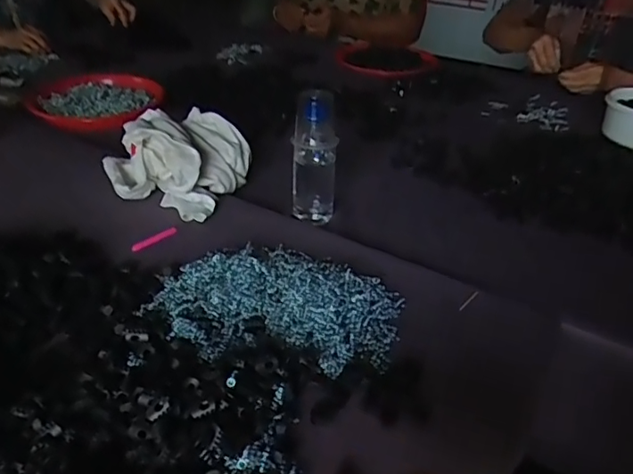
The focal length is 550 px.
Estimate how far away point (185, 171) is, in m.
0.765
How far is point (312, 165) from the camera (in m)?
0.731
